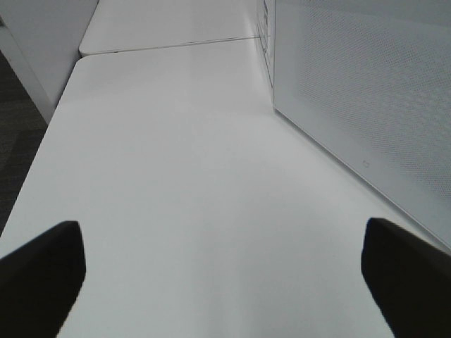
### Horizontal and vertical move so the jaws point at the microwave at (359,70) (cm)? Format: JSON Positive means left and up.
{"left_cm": -14.0, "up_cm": 2.6}

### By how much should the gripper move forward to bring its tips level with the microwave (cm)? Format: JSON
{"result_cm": 25.6}

